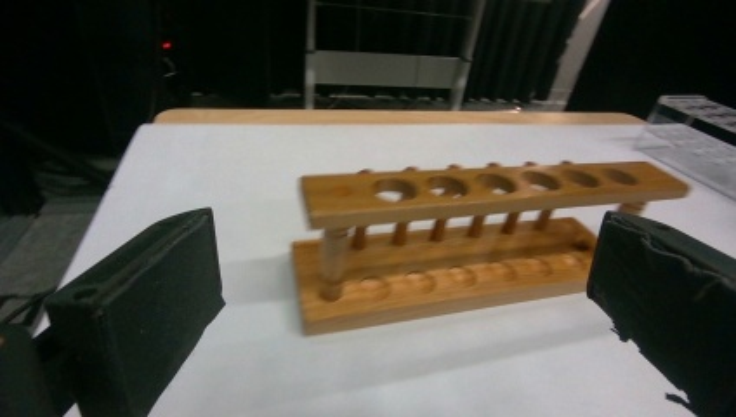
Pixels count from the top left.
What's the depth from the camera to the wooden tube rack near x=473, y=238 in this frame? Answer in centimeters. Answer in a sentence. The z-distance from the camera to the wooden tube rack near x=473, y=238 is 28.1 centimeters.
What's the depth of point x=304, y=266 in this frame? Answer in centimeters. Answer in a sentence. The z-distance from the camera to point x=304, y=266 is 24.1 centimeters.
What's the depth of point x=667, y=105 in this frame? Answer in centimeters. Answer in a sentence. The z-distance from the camera to point x=667, y=105 is 46.1 centimeters.
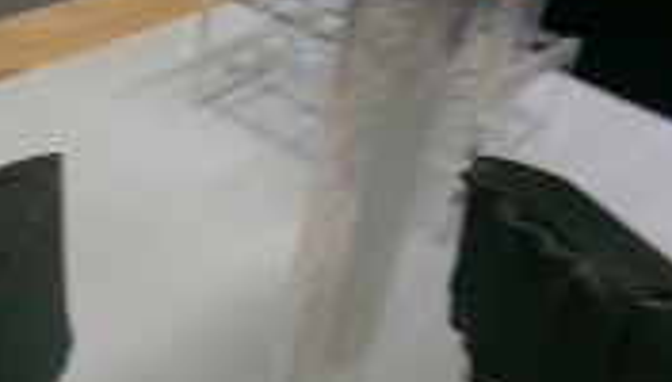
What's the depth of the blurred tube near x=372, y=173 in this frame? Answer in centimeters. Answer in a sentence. The z-distance from the camera to the blurred tube near x=372, y=173 is 12.7 centimeters.
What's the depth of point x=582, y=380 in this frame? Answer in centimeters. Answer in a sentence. The z-distance from the camera to point x=582, y=380 is 7.9 centimeters.
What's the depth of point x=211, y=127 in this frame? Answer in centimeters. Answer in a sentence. The z-distance from the camera to point x=211, y=127 is 42.1 centimeters.
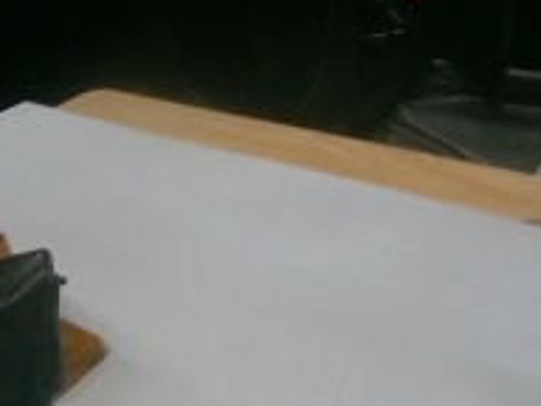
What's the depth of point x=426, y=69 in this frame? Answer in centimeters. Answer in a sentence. The z-distance from the camera to point x=426, y=69 is 216.8 centimeters.
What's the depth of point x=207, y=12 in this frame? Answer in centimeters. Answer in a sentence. The z-distance from the camera to point x=207, y=12 is 164.0 centimeters.
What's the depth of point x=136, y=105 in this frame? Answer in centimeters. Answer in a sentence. The z-distance from the camera to point x=136, y=105 is 69.9 centimeters.
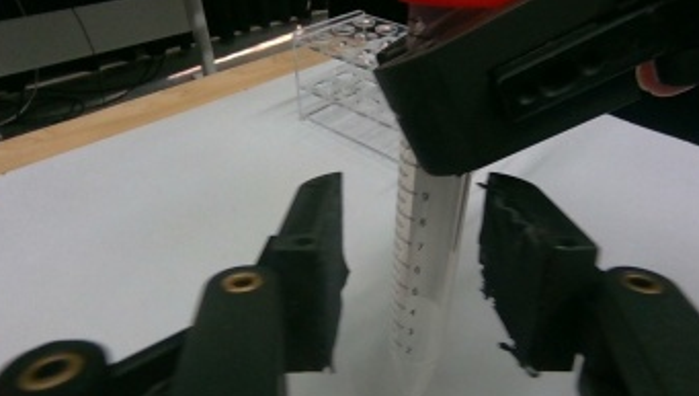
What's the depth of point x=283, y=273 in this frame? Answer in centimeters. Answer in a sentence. The z-distance from the camera to point x=283, y=273 is 7.7 centimeters.
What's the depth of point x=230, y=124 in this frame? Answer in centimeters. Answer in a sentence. The z-distance from the camera to point x=230, y=124 is 38.3 centimeters.
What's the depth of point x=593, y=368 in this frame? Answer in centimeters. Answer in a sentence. The z-distance from the camera to point x=593, y=368 is 6.8 centimeters.
